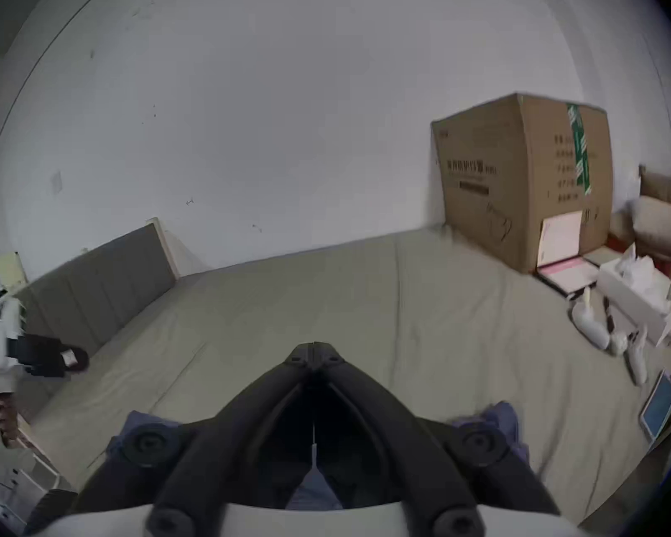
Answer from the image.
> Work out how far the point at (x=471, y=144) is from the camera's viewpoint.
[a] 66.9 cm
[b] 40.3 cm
[a] 66.9 cm
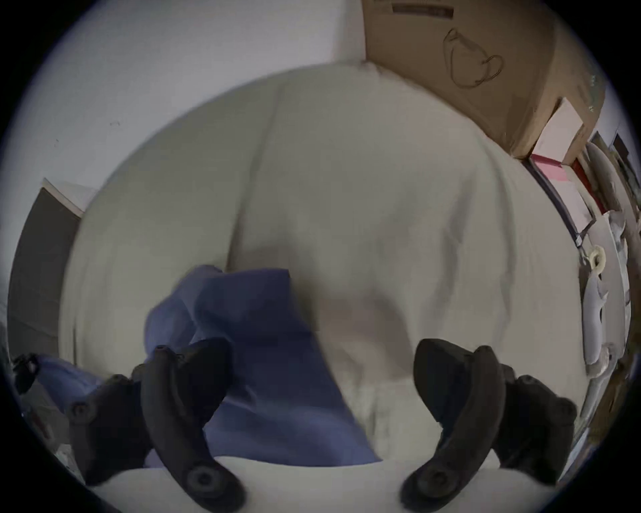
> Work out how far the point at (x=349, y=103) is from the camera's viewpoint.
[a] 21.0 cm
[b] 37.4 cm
[a] 21.0 cm
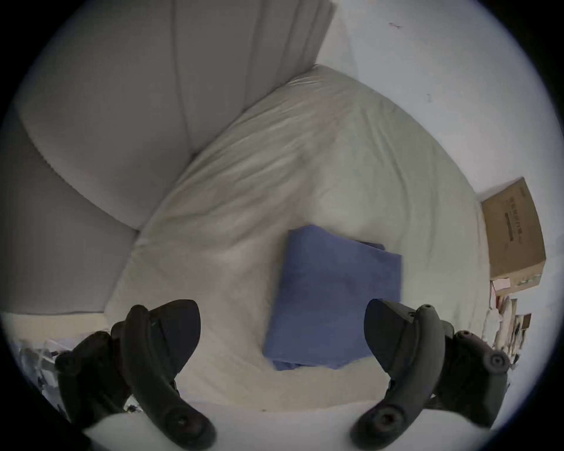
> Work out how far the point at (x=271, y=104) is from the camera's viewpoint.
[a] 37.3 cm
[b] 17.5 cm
[a] 37.3 cm
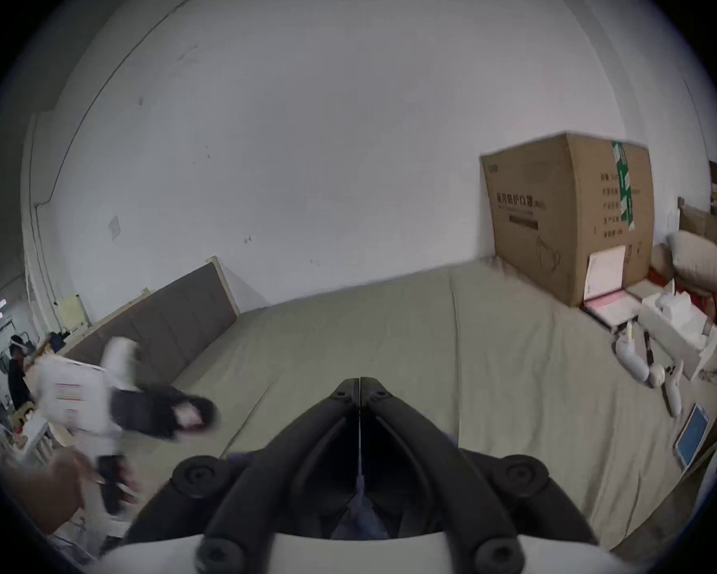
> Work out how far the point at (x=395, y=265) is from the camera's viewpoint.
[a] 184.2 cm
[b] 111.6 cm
[b] 111.6 cm
